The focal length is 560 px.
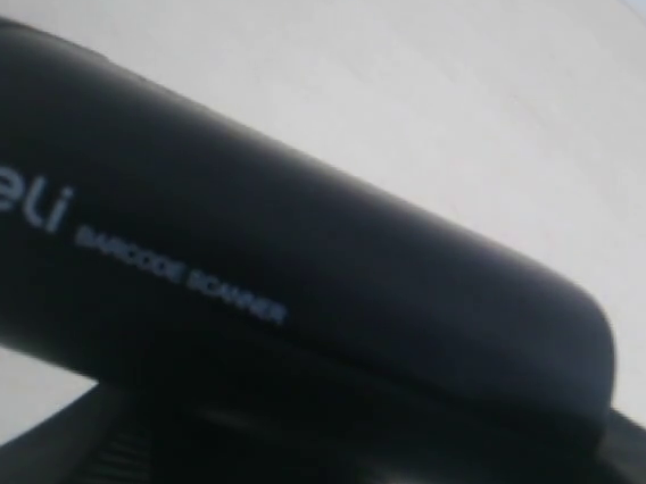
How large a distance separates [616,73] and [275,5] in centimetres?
25.6

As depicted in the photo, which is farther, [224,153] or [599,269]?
[599,269]

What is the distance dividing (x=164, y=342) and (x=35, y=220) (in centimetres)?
1.9

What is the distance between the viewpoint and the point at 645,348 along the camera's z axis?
36.4 cm

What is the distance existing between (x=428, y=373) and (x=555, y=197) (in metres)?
0.326

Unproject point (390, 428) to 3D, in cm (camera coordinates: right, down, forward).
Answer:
(0.8, 2.2, 6.9)

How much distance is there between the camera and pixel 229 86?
0.298 m

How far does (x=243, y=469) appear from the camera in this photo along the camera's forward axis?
0.231 ft

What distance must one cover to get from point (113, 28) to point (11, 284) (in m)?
0.257

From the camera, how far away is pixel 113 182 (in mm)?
62

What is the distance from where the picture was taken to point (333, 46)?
32.4 centimetres

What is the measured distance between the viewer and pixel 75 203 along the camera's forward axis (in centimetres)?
6.1

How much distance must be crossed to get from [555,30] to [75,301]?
0.408 meters

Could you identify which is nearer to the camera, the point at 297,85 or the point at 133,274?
the point at 133,274

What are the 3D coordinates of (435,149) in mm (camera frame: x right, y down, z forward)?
(68, -56, 336)

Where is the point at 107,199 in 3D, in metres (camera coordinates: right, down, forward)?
(-0.024, -0.005, 0.062)

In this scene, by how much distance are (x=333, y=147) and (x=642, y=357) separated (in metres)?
0.239

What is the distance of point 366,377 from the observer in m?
0.068

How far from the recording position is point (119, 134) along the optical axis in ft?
0.211

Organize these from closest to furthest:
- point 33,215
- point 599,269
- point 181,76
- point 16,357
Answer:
point 33,215 < point 16,357 < point 181,76 < point 599,269

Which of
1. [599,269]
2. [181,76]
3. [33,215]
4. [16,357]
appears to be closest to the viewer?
[33,215]

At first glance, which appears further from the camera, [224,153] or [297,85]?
[297,85]

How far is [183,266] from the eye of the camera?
6.4 centimetres
